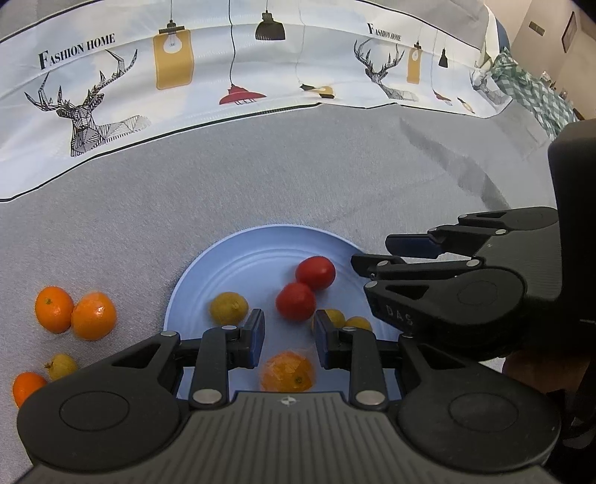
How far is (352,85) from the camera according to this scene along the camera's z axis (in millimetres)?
506

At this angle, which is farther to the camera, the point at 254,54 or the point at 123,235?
the point at 254,54

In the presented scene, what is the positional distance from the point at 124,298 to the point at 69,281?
65 mm

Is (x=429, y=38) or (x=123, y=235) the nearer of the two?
(x=123, y=235)

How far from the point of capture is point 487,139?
581mm

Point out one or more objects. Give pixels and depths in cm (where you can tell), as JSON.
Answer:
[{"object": "orange", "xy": [287, 372], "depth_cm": 16.7}, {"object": "small yellow fruit", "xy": [61, 366]}, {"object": "green checked cloth", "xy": [536, 93]}, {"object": "light-blue plate", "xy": [208, 276], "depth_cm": 22.1}]

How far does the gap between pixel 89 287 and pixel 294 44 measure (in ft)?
1.651

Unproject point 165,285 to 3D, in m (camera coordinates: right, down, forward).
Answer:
(-0.109, 0.031, 0.223)

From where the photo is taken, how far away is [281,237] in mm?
250

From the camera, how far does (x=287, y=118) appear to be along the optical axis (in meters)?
0.385

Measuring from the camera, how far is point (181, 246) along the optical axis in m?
0.245

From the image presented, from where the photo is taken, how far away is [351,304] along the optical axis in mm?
244

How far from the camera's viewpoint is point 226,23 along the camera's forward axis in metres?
0.336

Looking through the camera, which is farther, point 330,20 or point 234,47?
point 330,20

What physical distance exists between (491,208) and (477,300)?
417 millimetres

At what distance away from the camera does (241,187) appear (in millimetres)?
297

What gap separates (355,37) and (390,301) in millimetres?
592

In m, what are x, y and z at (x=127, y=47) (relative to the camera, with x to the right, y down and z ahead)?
(-0.252, -0.311, 0.285)
